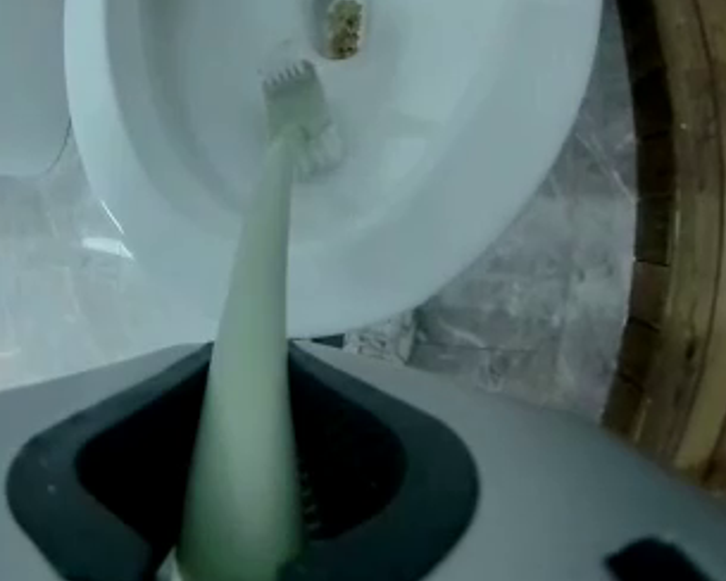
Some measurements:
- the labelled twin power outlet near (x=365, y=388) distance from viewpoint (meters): not found
